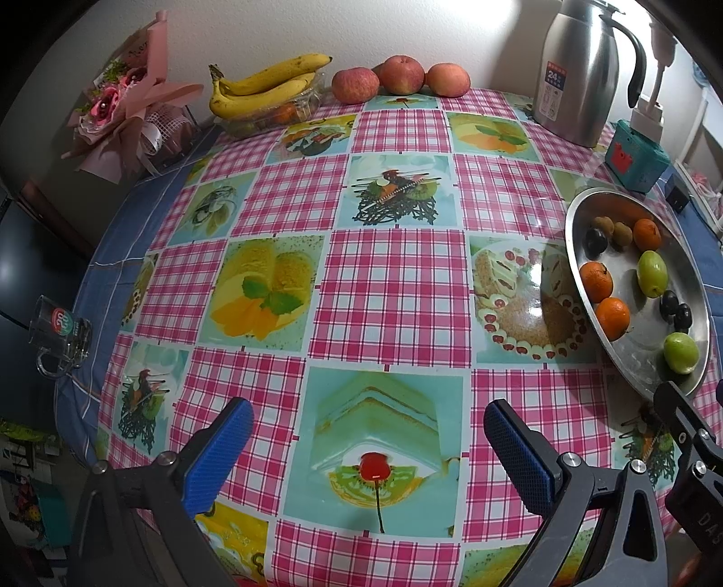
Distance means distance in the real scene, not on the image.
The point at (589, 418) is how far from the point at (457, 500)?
4.7 in
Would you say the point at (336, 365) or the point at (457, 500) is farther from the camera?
The point at (336, 365)
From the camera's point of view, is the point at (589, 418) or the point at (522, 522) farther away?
The point at (589, 418)
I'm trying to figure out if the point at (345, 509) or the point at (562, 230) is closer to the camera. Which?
The point at (345, 509)
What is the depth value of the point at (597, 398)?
6.2 in
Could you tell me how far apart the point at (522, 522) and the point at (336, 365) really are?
7.2 in
